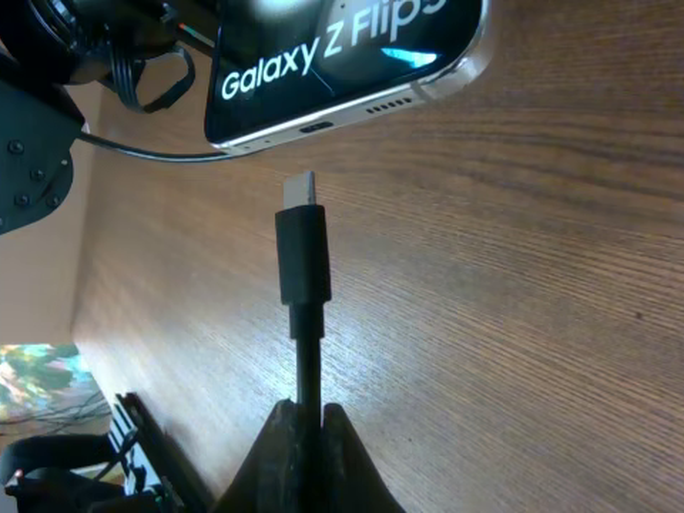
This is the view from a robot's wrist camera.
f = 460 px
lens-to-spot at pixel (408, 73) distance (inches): 3.2
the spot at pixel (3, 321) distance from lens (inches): 31.1
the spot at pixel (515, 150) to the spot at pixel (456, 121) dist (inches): 1.6
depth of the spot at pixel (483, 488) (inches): 8.9
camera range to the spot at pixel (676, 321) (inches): 6.9
